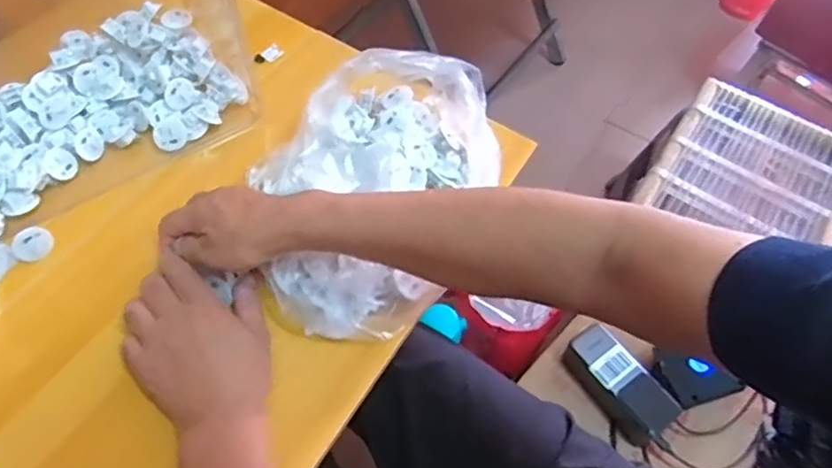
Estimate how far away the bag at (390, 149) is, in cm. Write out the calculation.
Opposite edges: (373, 49), (373, 340)
True span ≈ 26.2 cm
Span in the image = 340 - 49 = 291 px
Focal length ≈ 600 px
Depth = focal length · true span / span in the image = 600 · 26.2 / 291 = 54.0 cm
